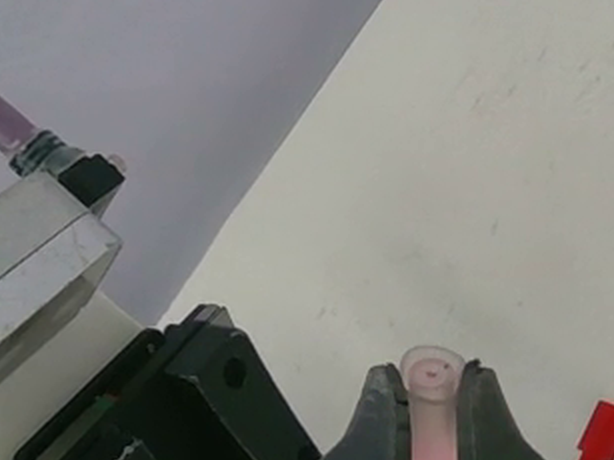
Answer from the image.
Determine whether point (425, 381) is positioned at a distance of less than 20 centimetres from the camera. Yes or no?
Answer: yes
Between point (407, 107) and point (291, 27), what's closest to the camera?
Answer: point (407, 107)
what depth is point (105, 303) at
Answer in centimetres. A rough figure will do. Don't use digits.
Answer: twenty-three centimetres
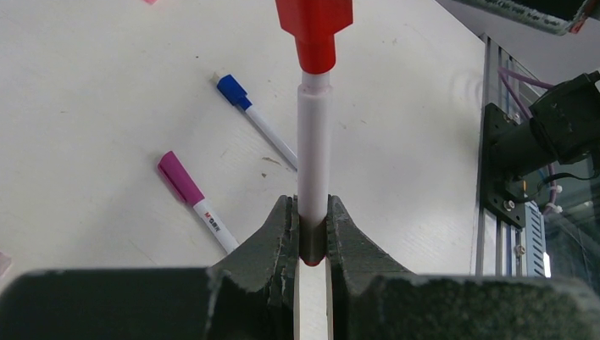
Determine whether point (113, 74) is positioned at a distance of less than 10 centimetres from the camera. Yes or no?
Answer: no
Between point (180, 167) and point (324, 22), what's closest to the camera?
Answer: point (324, 22)
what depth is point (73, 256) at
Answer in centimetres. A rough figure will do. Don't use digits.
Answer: twenty-one centimetres
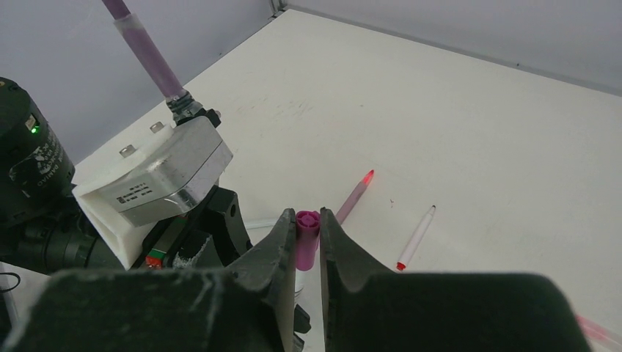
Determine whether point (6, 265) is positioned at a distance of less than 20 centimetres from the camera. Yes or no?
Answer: no
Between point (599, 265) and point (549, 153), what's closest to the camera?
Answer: point (599, 265)
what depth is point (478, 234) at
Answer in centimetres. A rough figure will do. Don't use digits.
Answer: thirty-three centimetres
